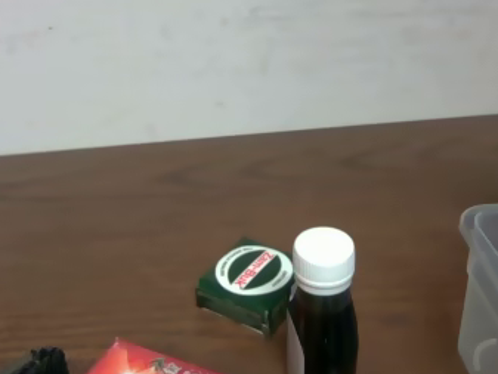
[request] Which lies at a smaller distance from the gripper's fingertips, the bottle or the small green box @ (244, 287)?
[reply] the bottle
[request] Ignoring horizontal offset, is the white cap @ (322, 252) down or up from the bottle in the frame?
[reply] up
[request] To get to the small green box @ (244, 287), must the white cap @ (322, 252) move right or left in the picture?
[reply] left
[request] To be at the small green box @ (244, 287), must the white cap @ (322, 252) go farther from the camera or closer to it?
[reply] farther
